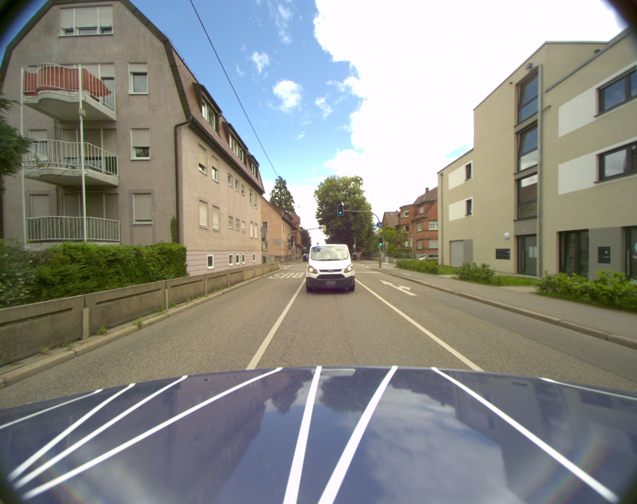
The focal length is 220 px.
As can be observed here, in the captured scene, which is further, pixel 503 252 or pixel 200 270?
pixel 503 252

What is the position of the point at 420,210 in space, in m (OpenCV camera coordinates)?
(16.77, -7.30, 37.07)

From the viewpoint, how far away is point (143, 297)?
5.46 metres

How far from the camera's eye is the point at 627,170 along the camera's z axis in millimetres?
8763

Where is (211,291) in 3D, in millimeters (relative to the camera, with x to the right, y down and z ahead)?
(-4260, 1437, 8784)

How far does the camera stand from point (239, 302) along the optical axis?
26.5 feet

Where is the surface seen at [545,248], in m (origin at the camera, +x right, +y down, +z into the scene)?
(11.97, -0.31, 11.89)

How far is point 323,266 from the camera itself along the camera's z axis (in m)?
8.62

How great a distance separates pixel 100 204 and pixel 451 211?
79.5ft

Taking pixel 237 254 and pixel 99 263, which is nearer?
pixel 99 263

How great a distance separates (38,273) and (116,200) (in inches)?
253

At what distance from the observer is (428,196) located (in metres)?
40.5

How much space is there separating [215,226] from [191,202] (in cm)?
267

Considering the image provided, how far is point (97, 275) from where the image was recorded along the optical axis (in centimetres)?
605

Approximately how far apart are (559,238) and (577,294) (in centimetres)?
727

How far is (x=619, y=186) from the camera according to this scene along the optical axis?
29.1 feet

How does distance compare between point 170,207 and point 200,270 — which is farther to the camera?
point 200,270

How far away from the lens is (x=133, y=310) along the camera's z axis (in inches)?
204

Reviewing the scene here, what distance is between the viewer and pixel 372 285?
1149 cm

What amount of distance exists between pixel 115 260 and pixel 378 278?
12.9m

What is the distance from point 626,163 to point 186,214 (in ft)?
59.9

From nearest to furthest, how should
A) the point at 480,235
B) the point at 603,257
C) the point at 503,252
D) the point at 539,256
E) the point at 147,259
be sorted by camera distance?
1. the point at 147,259
2. the point at 603,257
3. the point at 539,256
4. the point at 503,252
5. the point at 480,235

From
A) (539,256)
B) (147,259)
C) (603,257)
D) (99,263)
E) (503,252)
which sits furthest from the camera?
(503,252)
